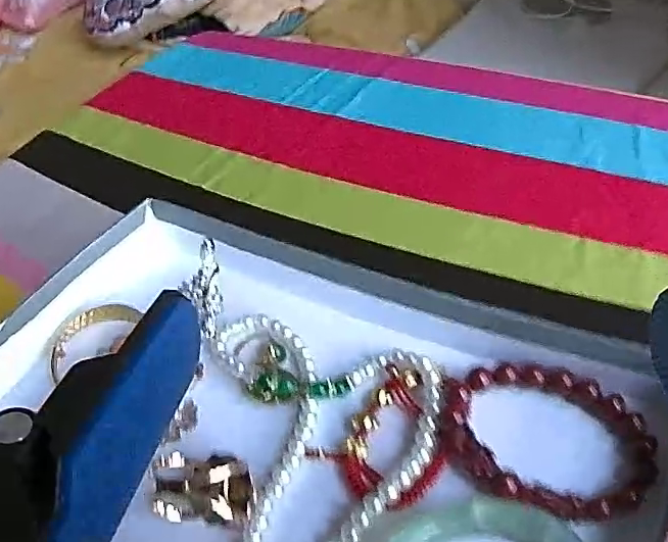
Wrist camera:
Operator: How far back from the lens is the spot at 102,247?
(a) 32.2cm
(b) 48.1cm
Robot: a
Operator: Depth order question: does the spot at 78,157 come after the spot at 154,244 going away from the camera?
(a) Yes
(b) No
Robot: a
Operator: Which is closer to the camera if you compare the spot at 350,288 and the spot at 648,495?
(a) the spot at 648,495
(b) the spot at 350,288
Robot: a
Operator: Estimate depth: the spot at 569,165.
(a) 37.0cm
(b) 25.8cm
Robot: a
Operator: distance from camera to the spot at 113,235?
(a) 14.8cm
(b) 32.5cm
Robot: b
